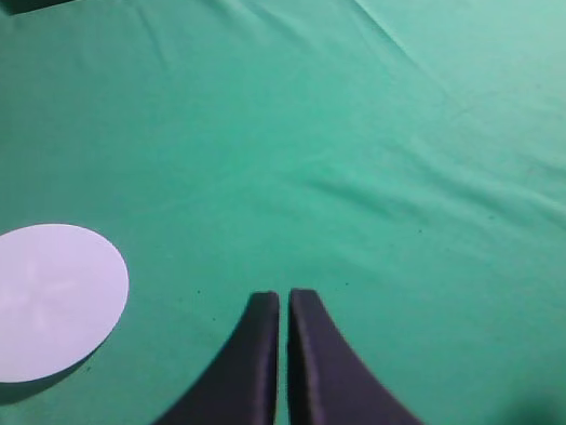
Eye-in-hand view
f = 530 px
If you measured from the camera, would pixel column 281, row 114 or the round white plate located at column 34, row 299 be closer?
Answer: the round white plate located at column 34, row 299
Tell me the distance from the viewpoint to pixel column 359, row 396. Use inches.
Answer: 3.1 inches
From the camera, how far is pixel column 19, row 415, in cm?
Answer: 31.5 centimetres
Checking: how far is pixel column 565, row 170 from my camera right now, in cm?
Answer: 41.2 centimetres
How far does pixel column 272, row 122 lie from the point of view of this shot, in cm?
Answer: 47.0 centimetres
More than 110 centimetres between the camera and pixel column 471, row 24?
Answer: no
